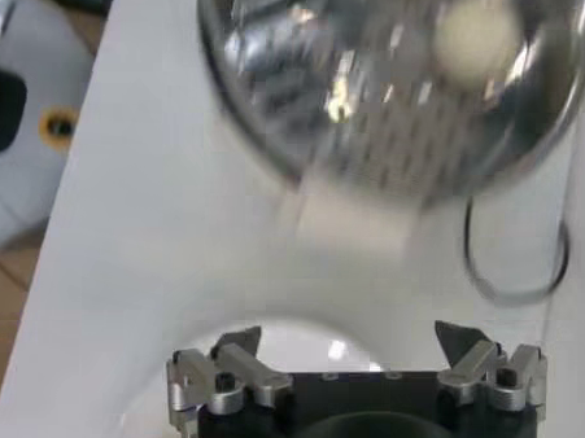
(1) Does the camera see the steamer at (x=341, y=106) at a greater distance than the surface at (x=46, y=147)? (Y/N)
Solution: N
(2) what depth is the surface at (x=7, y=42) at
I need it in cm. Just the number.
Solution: 92
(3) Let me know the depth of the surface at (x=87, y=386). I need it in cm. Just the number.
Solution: 43
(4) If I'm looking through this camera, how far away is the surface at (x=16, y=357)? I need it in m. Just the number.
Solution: 0.42
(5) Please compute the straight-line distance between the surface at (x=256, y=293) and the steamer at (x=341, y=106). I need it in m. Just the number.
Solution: 0.22
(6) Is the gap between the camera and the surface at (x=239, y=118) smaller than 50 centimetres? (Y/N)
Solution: Y
